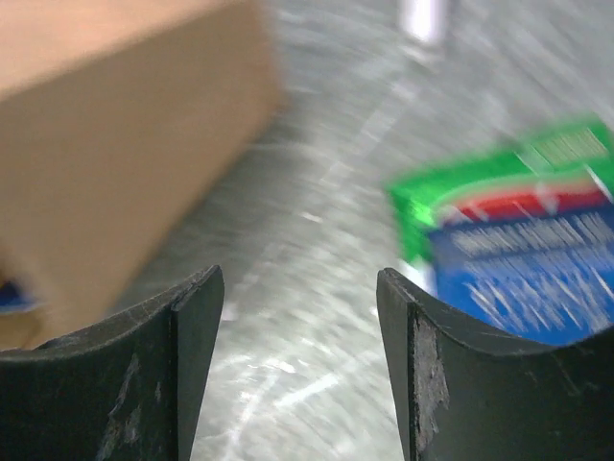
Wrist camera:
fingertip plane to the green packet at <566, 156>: 15 cm
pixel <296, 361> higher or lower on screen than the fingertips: lower
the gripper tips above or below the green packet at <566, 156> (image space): below
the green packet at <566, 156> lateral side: right
